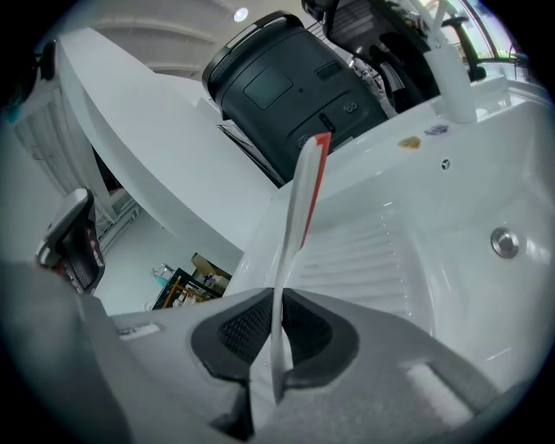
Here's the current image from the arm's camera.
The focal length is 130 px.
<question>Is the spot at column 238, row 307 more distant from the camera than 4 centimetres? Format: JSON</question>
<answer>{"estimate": true}</answer>
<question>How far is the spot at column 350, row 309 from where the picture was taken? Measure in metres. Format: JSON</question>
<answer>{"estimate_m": 0.063}</answer>
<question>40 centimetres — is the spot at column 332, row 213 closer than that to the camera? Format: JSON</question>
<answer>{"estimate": true}</answer>
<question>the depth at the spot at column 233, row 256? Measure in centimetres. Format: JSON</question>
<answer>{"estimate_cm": 26.4}</answer>
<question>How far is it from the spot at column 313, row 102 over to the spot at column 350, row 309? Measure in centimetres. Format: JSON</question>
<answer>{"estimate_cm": 57.7}</answer>
